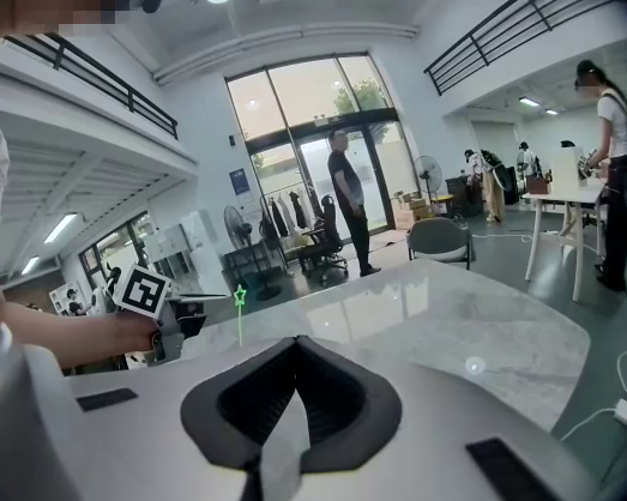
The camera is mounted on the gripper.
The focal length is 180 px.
Point (306, 140) is how far from the camera in feet? Reply in plain English.
Answer: Somewhere near 11 feet.
Which lies at the greater depth: point (314, 326) or point (257, 154)? Reply in plain English.
Answer: It would be point (257, 154).
More than 0.6 feet between the camera and point (423, 329)?
Answer: yes
Can you tell if point (391, 171) is more than 20 feet away from the camera?
Answer: no
Find out if point (442, 270) is farther than 3.8 feet from the camera
Answer: no
